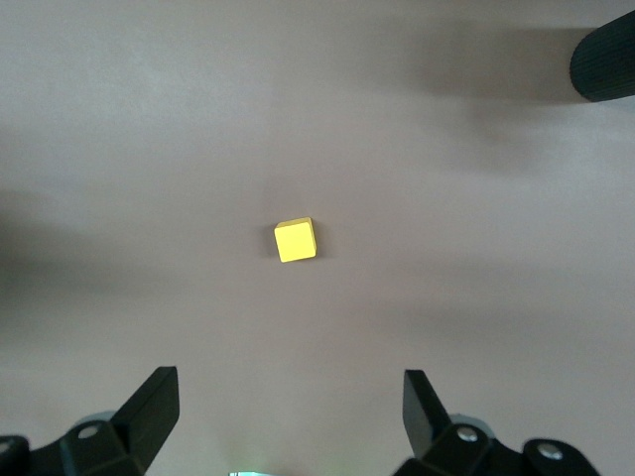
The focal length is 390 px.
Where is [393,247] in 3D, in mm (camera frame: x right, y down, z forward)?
(110, 12, 579)

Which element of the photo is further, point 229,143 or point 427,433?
point 229,143

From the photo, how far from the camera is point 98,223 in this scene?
1.900 ft

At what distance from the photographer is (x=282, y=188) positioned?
0.563 metres

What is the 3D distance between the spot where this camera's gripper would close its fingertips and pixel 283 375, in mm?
496

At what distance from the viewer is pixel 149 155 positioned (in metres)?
0.555

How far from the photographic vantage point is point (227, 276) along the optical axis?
0.594 metres

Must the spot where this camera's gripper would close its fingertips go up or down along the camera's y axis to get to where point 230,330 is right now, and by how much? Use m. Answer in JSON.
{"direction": "down", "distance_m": 0.086}

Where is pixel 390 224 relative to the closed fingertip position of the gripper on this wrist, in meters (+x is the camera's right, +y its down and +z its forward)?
(0.115, -0.082, 0.408)

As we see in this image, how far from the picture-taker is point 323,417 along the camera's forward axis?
0.645 metres

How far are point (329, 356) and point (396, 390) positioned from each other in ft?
0.412

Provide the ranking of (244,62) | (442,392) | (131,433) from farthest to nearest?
1. (442,392)
2. (244,62)
3. (131,433)

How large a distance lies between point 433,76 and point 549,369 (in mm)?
495

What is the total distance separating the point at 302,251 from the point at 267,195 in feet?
0.338

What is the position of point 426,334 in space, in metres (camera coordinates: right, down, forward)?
(0.168, 0.151, 0.609)

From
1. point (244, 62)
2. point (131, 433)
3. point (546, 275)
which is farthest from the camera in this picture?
point (546, 275)

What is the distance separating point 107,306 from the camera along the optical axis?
1.995 feet

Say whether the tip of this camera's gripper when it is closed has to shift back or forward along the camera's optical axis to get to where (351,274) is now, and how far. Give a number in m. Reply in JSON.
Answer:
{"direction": "forward", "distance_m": 0.425}

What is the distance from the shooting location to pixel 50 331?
61.9 centimetres

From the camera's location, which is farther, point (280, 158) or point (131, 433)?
point (280, 158)

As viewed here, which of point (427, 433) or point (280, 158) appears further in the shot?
point (280, 158)

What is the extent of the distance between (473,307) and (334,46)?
1.435ft

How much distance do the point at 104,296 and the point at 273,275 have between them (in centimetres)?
27.2

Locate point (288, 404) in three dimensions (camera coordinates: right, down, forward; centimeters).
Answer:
(-5.3, 27.6, 64.1)

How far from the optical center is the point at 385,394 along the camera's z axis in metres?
0.633

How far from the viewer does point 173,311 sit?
608 millimetres

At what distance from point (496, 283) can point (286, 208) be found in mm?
341
